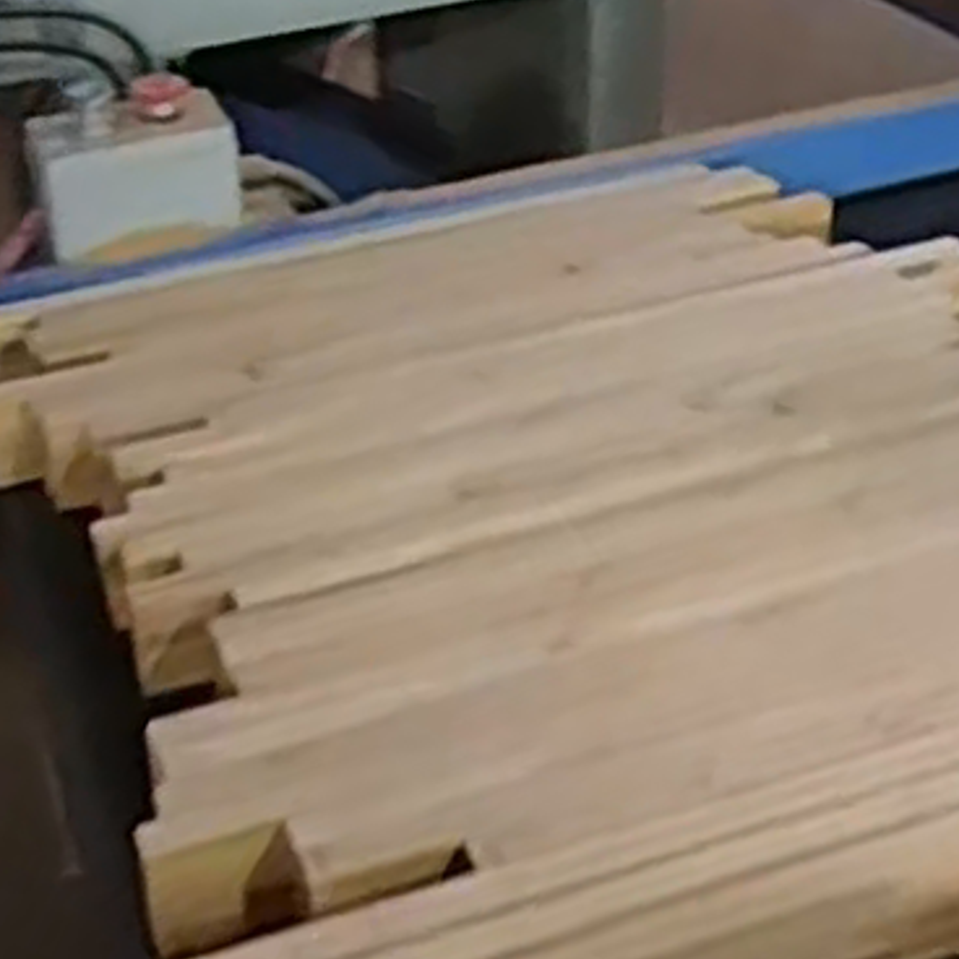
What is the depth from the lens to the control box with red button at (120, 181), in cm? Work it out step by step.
Edges: (35, 195), (237, 140)
Physical span across the view: about 13.8 cm
Span in pixels = sqrt((237 - 35)^2 + (195 - 140)^2) = 209 px
Focal length: about 1690 px
Depth = focal length * physical span / span in pixels = 1690 * 13.8 / 209 = 111.6 cm
